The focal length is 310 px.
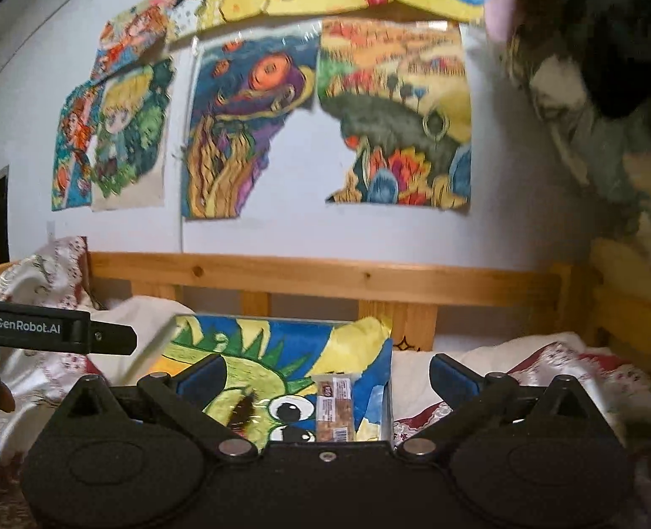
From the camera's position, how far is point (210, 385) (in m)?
0.108

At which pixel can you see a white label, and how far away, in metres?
(326,410), 0.307 metres

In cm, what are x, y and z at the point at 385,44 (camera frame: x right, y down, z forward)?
(10.4, -39.1, 45.2)

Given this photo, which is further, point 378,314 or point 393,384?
point 378,314

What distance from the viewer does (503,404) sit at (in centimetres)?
6.9

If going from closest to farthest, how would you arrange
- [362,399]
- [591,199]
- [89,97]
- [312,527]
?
[312,527] < [362,399] < [591,199] < [89,97]

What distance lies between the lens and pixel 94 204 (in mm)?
616

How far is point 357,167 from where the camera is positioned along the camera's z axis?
1.628 feet

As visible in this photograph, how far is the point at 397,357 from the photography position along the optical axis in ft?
1.354

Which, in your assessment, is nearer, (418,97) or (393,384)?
(393,384)

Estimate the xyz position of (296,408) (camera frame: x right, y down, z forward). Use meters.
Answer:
(-0.035, 0.170, 0.347)

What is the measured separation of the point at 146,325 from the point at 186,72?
513 millimetres

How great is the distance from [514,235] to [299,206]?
1.199 ft

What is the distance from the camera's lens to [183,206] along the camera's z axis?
0.564 meters

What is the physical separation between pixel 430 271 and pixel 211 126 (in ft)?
1.533

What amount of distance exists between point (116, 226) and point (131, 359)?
359 mm

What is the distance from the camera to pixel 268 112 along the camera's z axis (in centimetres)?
50.9

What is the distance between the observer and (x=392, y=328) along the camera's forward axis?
0.449 meters
